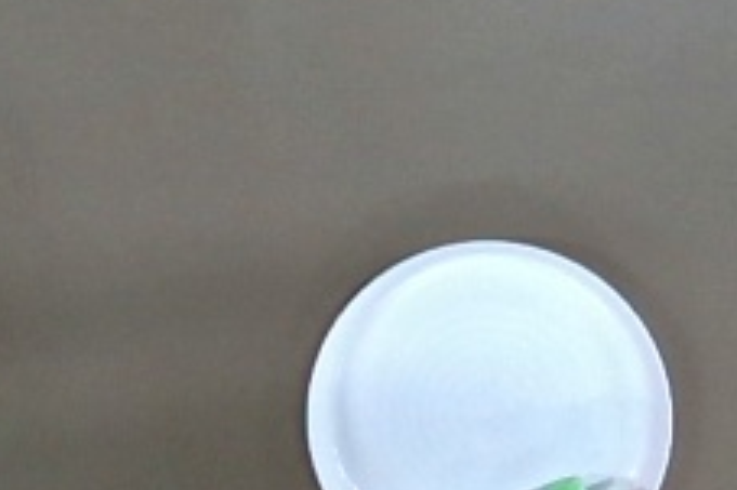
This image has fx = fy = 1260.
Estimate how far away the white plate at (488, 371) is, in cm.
64.0
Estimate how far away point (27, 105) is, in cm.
64.6
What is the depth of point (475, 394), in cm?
64.4
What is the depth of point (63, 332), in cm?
65.4
